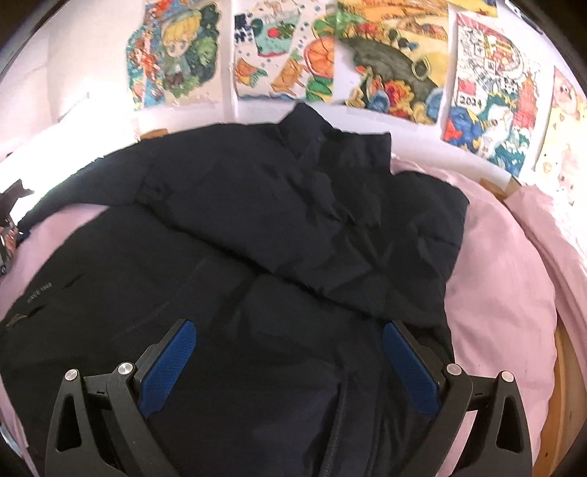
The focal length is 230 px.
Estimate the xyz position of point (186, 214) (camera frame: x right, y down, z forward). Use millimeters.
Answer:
(-129, -52, 257)

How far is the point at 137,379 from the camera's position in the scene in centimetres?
5.7

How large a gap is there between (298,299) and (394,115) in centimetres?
48.7

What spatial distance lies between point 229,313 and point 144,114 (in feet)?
2.99

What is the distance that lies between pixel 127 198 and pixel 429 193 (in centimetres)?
45.5

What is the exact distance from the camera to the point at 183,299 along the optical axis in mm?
203

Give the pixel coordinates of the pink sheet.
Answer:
(499, 279)

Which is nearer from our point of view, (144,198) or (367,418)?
(367,418)

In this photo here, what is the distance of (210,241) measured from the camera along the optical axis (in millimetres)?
245

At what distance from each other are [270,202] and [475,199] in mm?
354

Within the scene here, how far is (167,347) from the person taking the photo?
7.9cm

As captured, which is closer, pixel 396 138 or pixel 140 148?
pixel 140 148

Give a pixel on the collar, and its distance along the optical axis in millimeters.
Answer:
[341,149], 370 millimeters

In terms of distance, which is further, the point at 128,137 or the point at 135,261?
the point at 128,137

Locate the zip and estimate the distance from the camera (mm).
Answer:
[338, 422], 124 mm

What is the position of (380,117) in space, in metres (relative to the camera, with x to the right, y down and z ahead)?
(0.216, -0.328, 0.434)

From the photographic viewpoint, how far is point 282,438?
10.7cm

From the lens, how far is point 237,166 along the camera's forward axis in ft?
1.00

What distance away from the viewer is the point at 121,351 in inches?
5.69

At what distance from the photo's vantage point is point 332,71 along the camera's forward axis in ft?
1.28
